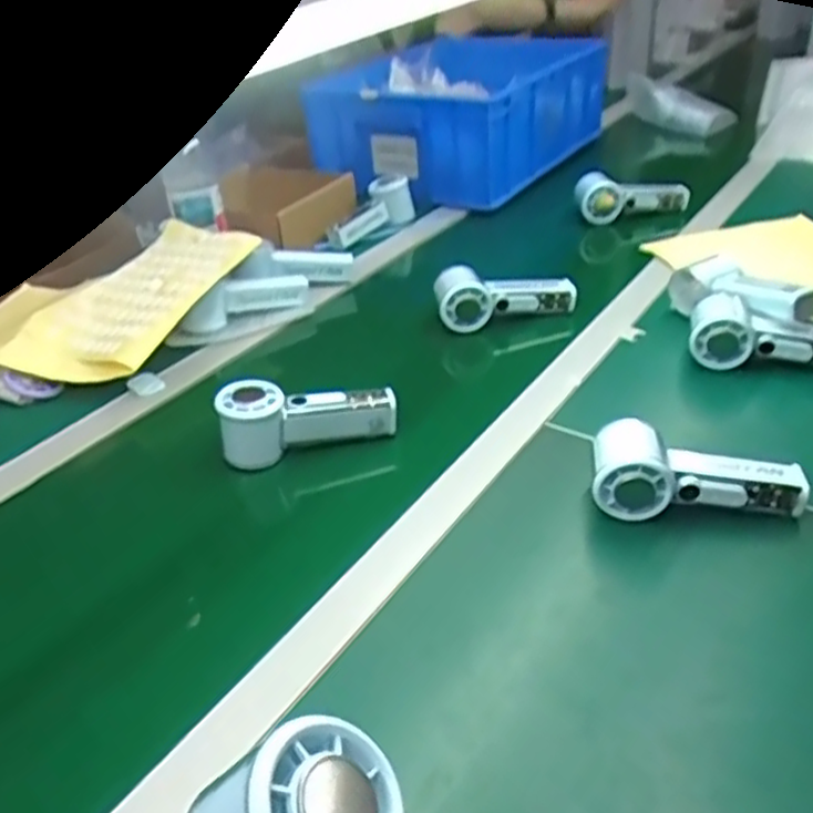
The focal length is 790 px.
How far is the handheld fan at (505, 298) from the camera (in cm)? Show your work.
Edges: (438, 312), (574, 283)
Physical span ≈ 15.2 cm
Apparent span = √((574 − 438)² + (312 − 283)²) = 139 px
Depth = focal length × physical span ÷ apparent span = 790 × 15.2 ÷ 139 = 86.4 cm
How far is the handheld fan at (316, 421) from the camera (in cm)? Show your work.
Edges: (220, 432), (396, 397)
Physical span ≈ 15.8 cm
Apparent span = √((396 − 220)² + (432 − 397)²) = 179 px
Depth = focal length × physical span ÷ apparent span = 790 × 15.8 ÷ 179 = 69.7 cm
